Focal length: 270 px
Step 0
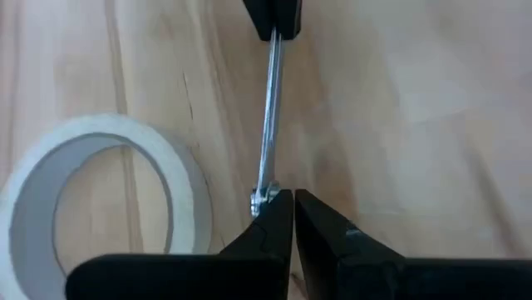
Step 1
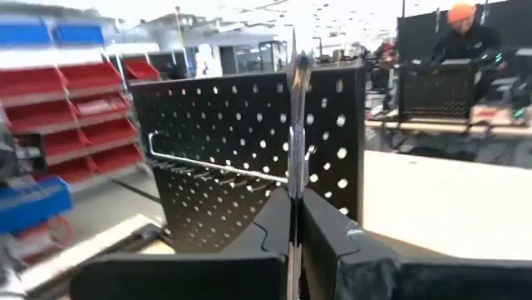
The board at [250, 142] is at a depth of 25.9 cm.
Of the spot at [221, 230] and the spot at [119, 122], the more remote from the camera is the spot at [119, 122].
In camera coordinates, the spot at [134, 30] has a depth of 373.6 cm.
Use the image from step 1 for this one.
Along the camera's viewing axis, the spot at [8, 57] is 260.8 cm out.
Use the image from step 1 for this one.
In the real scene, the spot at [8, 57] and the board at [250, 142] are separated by 356.5 cm, point to point.
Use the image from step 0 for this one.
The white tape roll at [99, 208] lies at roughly 14.0 cm from the camera.
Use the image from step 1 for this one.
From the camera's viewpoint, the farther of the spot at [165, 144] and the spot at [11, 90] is the spot at [11, 90].
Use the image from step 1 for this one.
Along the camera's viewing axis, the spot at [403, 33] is 267.6 cm out.
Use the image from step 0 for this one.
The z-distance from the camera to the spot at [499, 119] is 11.4 cm.
